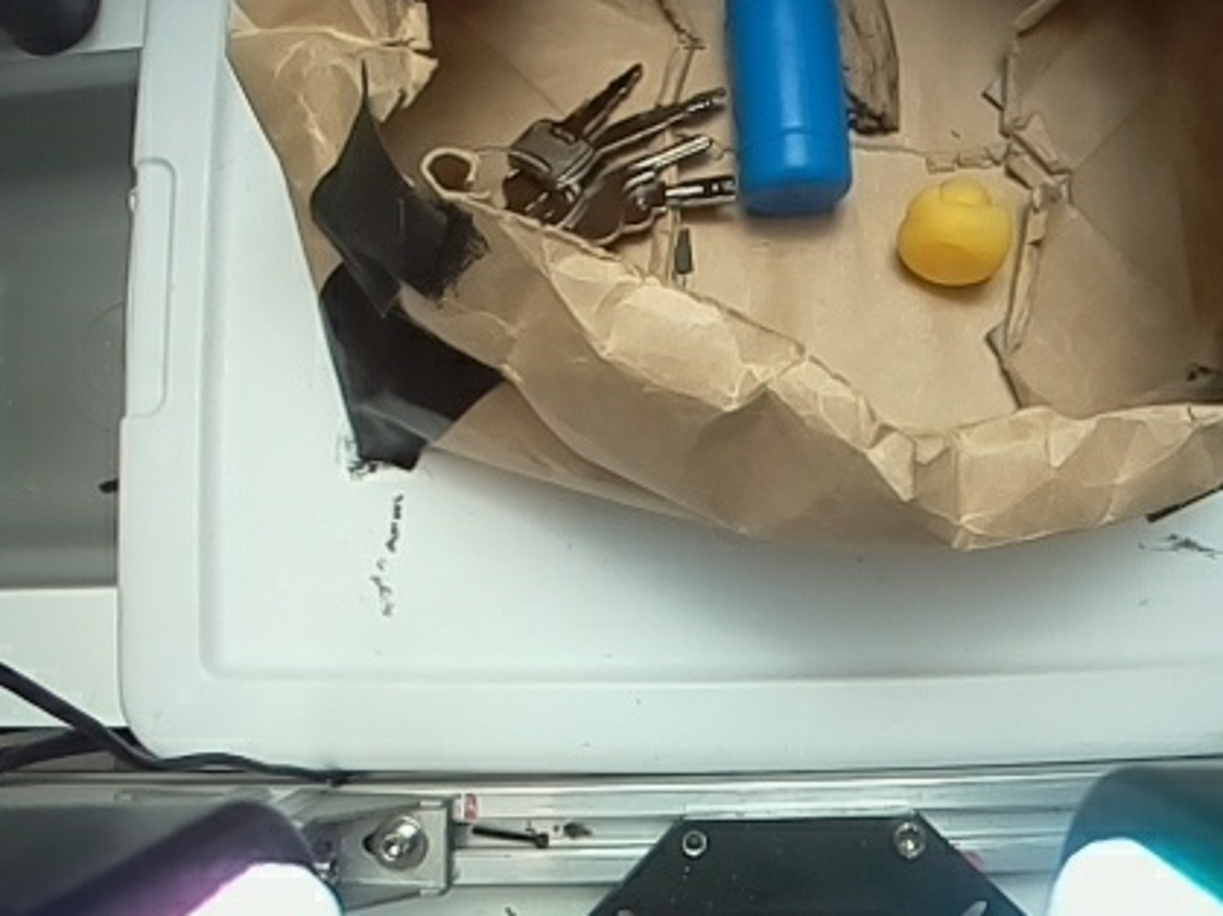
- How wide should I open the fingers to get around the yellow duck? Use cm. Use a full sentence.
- The yellow duck is roughly 3.4 cm across.
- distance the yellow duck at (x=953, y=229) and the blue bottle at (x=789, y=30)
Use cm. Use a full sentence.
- The straight-line distance between the yellow duck and the blue bottle is 7.4 cm.
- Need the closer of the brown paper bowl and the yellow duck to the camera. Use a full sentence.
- Between the yellow duck and the brown paper bowl, the nearer to the camera turns out to be the brown paper bowl.
